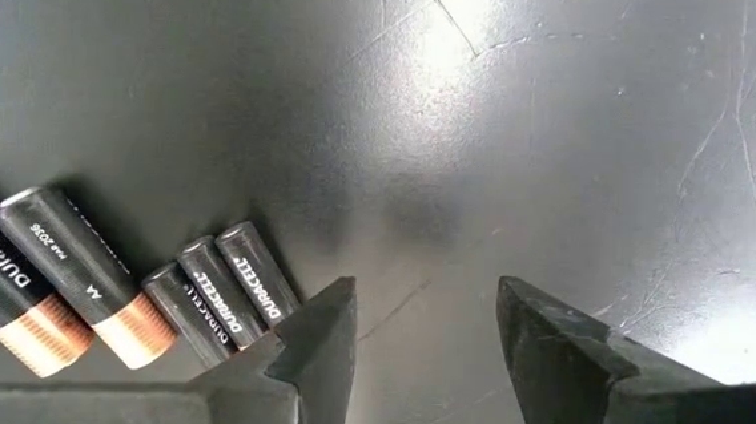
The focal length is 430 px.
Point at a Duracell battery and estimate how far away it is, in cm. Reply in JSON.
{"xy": [39, 219], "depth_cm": 9.8}
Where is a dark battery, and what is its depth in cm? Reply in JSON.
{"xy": [249, 259], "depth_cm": 11.3}
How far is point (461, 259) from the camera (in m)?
0.134
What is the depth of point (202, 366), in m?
0.129
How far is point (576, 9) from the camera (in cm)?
11.5
